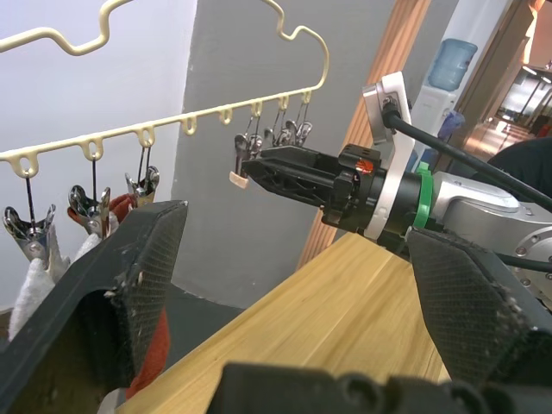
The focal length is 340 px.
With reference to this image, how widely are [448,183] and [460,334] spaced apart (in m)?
0.183

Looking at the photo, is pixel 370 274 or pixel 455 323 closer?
pixel 455 323

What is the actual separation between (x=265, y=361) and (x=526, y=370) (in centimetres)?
33.9

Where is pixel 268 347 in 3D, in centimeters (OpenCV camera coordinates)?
(-0.5, 16.1, 38.2)

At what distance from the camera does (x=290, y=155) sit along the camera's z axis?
259mm

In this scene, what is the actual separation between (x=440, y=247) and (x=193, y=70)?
0.940 metres

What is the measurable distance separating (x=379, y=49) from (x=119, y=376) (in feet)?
1.638

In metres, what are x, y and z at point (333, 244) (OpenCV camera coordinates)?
(0.105, 0.070, 0.594)

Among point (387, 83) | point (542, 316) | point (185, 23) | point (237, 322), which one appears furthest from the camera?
point (185, 23)

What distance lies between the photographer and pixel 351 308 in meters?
0.470

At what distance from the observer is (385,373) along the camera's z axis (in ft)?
1.283

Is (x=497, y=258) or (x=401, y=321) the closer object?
(x=497, y=258)

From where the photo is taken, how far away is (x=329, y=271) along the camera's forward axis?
529 millimetres

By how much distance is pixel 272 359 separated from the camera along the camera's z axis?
1.218 feet

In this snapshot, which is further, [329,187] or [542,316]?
[329,187]

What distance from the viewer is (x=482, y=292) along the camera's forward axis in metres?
0.071

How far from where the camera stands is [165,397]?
1.014ft

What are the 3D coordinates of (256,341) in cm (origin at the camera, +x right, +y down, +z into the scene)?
(-1.8, 15.5, 38.5)

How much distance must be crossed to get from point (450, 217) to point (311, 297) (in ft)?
0.882

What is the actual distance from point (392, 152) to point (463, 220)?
6.8 centimetres

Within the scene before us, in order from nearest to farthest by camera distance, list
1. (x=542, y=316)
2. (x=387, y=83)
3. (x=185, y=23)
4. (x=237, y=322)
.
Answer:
(x=542, y=316) → (x=387, y=83) → (x=237, y=322) → (x=185, y=23)

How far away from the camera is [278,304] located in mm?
442

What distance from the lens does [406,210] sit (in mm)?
238
